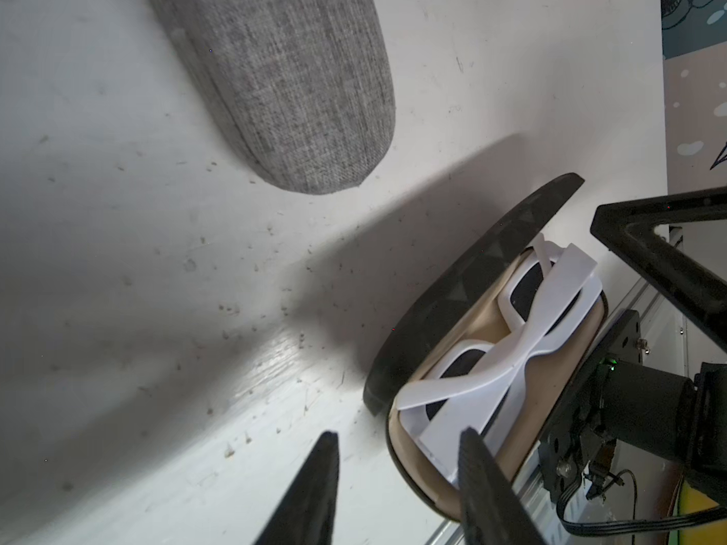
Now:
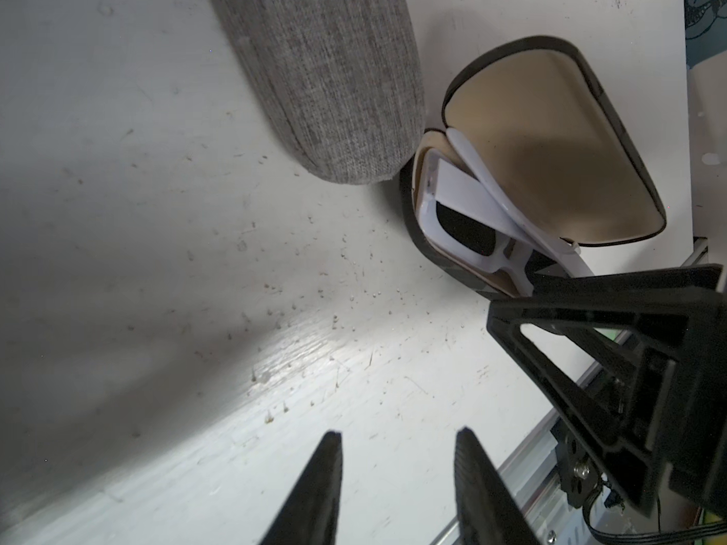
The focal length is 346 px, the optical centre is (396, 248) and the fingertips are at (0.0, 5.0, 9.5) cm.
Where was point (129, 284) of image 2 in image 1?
[50, 314]
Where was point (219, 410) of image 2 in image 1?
[173, 447]
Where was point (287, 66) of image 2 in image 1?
[229, 64]
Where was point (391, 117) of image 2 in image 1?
[355, 120]
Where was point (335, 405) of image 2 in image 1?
[304, 429]
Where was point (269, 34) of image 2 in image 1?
[206, 25]
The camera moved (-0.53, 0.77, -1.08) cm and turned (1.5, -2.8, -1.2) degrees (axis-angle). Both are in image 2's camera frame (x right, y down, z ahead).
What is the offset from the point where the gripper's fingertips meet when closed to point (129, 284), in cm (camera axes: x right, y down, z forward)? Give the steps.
In image 1: (50, 314)
Lens distortion: small
Corrected for the turn = (50, 314) rotated by (-1.5, 2.8, 1.2) degrees = (79, 313)
Disparity in x = 79 - 129 = -50 px
Pixels from centre = 79 - 396 = -317 px
Depth = (focal length * move right - pixels from centre * move ahead) / disparity = (346 * (-0.53) - (-317) * (-1.08)) / (-50) = (-183.38 - 342.36) / (-50) = -525.74 / (-50) = 10.5 cm
Right of the camera = (x - centre x) * depth / focal length = (129 - 396) * 10.5 / 346 = -8.1 cm
Down from the camera = (y - centre y) * depth / focal length = (284 - 248) * 10.5 / 346 = 1.1 cm
From the fingertips = (right, down, depth) - fingertips = (-8.1, 1.1, 10.5) - (0.0, 5.0, 9.5) = (-8.1, -3.9, 1.0) cm
Would closing now pinch that exact spot? no
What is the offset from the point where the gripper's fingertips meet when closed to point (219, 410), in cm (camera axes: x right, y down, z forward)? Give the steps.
In image 1: (173, 447)
Lens distortion: small
Corrected for the turn = (173, 447) rotated by (-1.5, 2.8, 1.2) degrees = (189, 449)
Disparity in y = 449 - 410 = 39 px
Pixels from centre = 449 - 248 = 201 px
Depth = (focal length * move down - pixels from centre * move ahead) / disparity = (346 * 0.77 - 201 * (-1.08)) / 39 = (266.42 - (-217.08)) / 39 = 483.5 / 39 = 12.4 cm
Right of the camera ~ -6.4 cm
Down from the camera ~ 5.4 cm
From the fingertips = (right, down, depth) - fingertips = (-6.4, 5.4, 12.4) - (0.0, 5.0, 9.5) = (-6.4, 0.4, 2.9) cm
Would closing now pinch that exact spot? no
